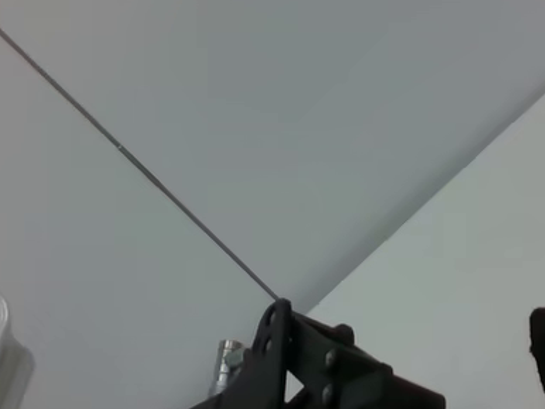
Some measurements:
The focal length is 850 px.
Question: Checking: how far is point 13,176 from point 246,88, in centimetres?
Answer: about 18.6 centimetres

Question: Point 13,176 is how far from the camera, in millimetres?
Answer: about 641 millimetres

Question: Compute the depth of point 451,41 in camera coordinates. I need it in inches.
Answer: about 27.3 inches

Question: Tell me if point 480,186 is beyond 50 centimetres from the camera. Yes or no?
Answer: yes

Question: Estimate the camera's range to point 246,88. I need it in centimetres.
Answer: about 66.3 centimetres

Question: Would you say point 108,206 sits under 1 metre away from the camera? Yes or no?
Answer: yes

